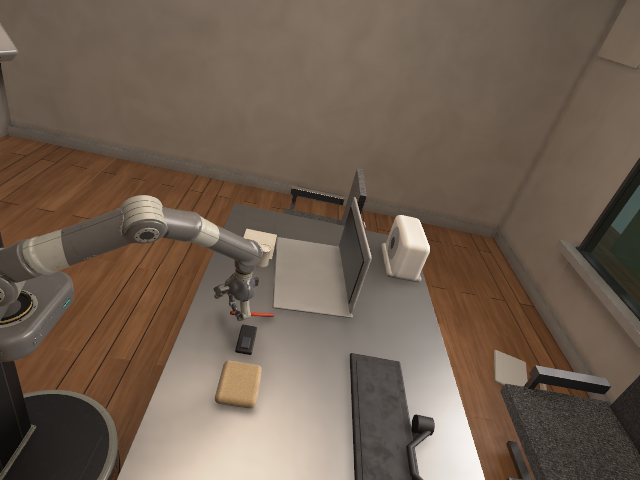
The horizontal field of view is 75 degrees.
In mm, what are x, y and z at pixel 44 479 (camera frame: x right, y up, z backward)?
(-965, -839, -1457)

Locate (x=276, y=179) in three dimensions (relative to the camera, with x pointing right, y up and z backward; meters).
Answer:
(-0.437, 0.608, -4.185)

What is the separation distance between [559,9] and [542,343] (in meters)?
2.636

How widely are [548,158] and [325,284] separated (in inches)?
117.45

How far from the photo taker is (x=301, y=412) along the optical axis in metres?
1.334

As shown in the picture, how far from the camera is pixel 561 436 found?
177.6cm

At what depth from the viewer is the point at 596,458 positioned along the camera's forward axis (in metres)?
1.722

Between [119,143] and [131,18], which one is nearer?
[131,18]

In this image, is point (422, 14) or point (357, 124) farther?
point (357, 124)

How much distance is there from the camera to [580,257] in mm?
3062

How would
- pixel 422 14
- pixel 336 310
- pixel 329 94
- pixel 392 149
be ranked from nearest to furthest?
1. pixel 336 310
2. pixel 422 14
3. pixel 329 94
4. pixel 392 149

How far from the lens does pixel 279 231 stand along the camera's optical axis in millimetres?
2187

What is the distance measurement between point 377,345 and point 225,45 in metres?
2.972

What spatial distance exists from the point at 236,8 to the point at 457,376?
3.239 m

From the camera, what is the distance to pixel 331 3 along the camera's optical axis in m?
3.339

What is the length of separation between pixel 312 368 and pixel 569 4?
3.568m

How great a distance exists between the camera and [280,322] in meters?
1.642

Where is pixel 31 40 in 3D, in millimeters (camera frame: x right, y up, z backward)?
(-2456, 1698, -3543)

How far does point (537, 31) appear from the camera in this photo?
3.411 m

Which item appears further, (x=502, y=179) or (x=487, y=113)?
(x=502, y=179)

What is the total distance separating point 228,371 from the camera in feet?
4.457

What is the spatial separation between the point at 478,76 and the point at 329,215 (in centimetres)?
179.5

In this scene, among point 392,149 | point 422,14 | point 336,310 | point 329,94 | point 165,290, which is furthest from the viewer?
point 392,149
